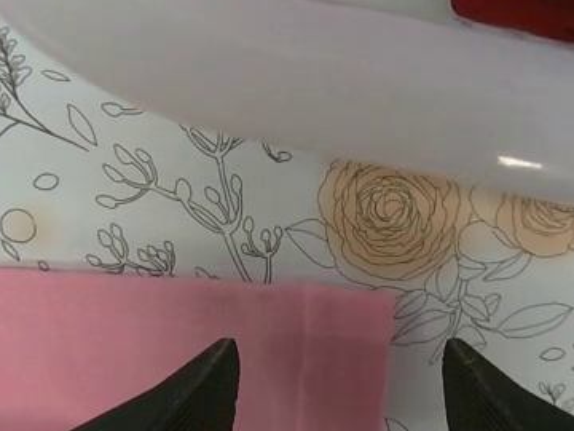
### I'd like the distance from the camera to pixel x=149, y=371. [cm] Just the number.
16.9

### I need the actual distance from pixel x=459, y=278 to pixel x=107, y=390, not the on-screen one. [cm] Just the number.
9.9

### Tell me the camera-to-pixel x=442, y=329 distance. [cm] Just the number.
16.4

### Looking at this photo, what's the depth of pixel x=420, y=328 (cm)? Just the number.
16.4

